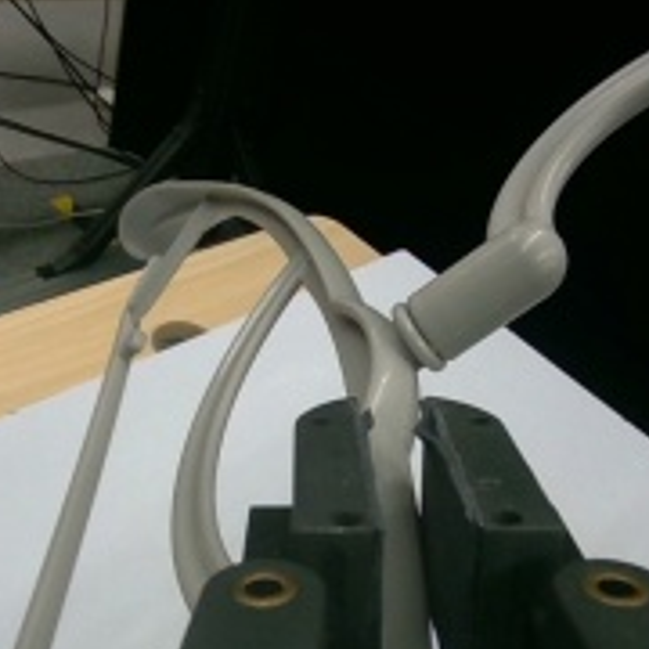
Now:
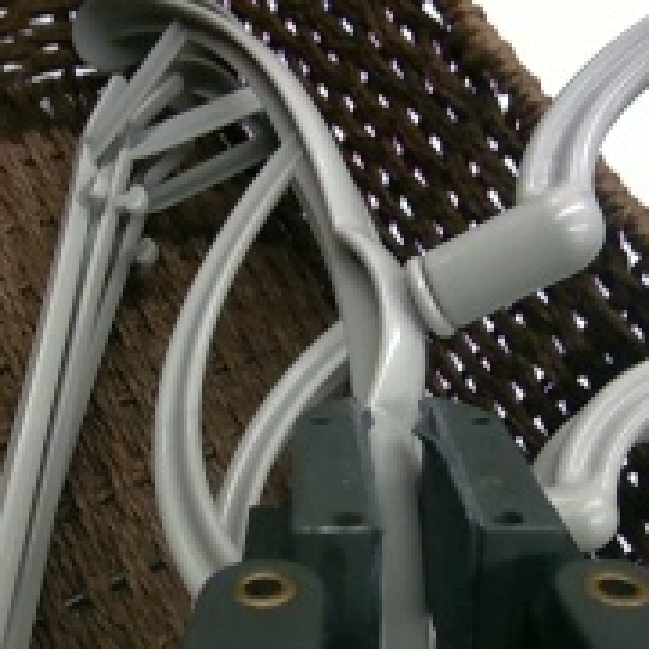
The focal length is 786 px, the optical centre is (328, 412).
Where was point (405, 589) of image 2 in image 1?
moved
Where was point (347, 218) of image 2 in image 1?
moved
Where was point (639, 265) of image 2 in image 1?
out of view
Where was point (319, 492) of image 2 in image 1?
on the gripper
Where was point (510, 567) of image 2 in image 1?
on the gripper
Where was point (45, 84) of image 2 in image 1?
out of view
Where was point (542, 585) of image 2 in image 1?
on the gripper
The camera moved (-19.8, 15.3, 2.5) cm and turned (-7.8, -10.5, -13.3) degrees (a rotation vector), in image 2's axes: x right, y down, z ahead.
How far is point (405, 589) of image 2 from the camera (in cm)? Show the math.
In image 1: it moved, so can't triangulate
Depth by eye ≈ 9.6 cm
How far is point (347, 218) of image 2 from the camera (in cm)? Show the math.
In image 1: it moved, so can't triangulate
Depth by eye ≈ 16.1 cm
